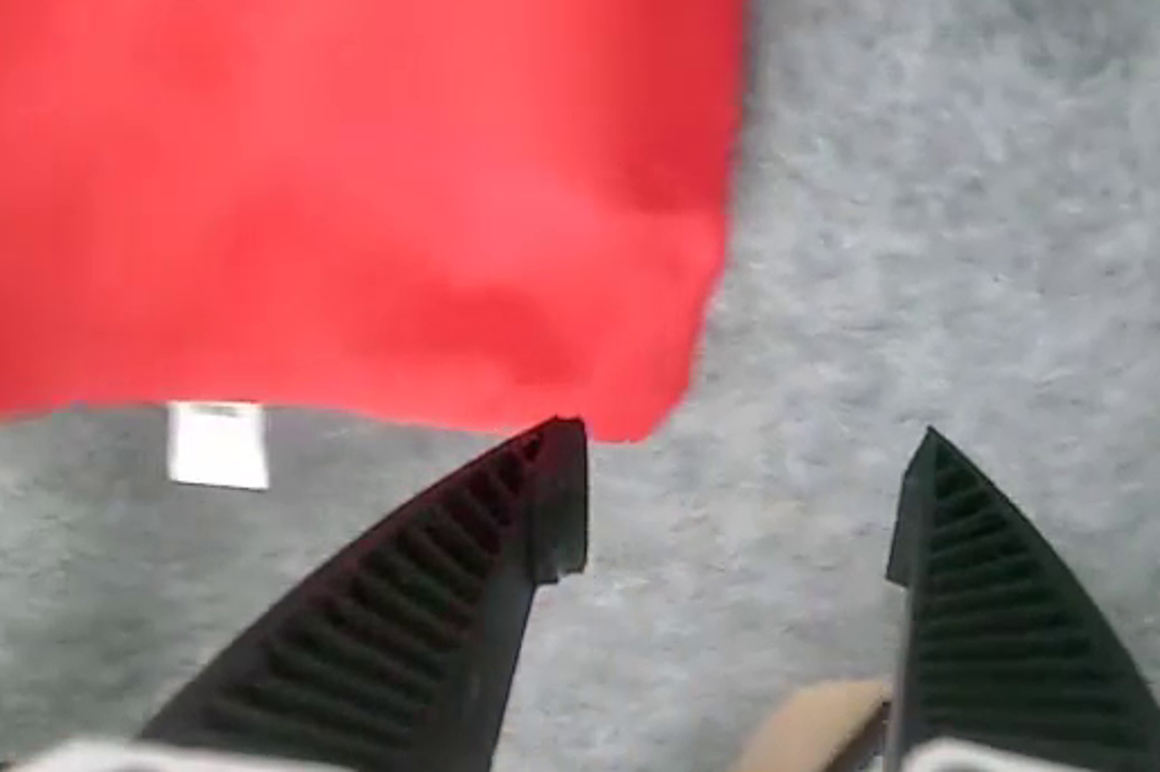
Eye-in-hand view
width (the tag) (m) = 0.019
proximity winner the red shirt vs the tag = red shirt
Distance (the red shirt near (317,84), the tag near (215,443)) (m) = 0.079
